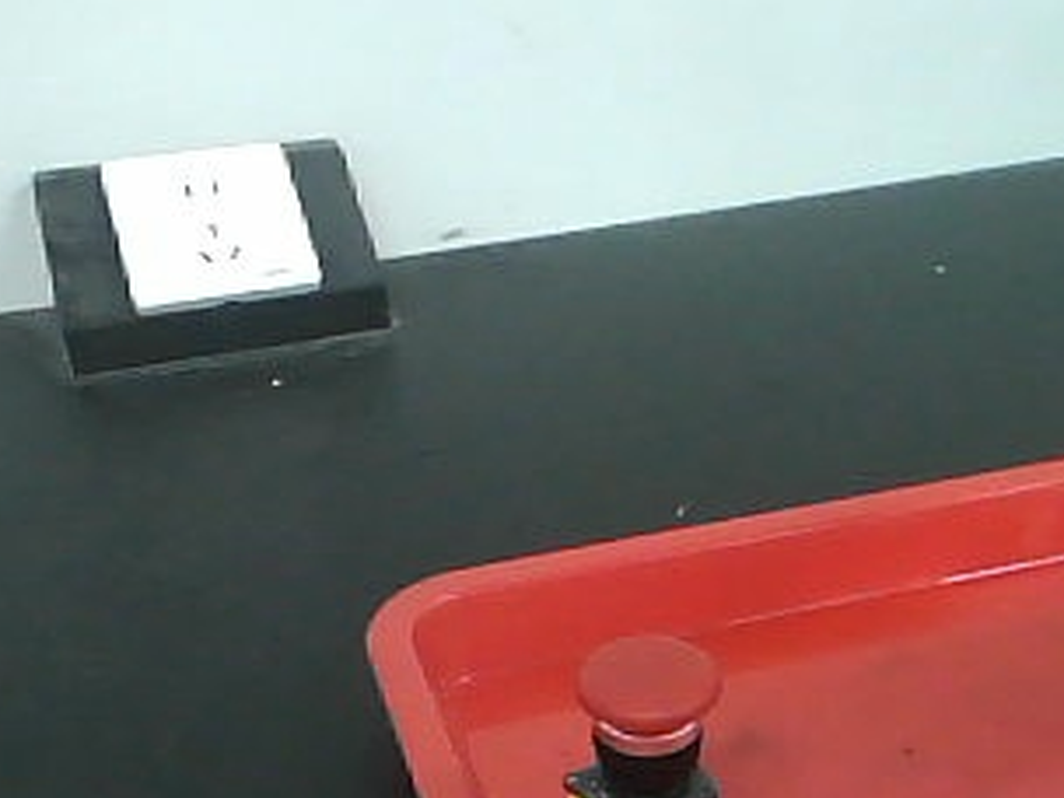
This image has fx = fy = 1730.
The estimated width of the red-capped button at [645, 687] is 3.7 cm.
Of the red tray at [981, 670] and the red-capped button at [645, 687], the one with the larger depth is the red tray.
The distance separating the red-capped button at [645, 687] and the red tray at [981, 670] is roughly 18.0 cm.
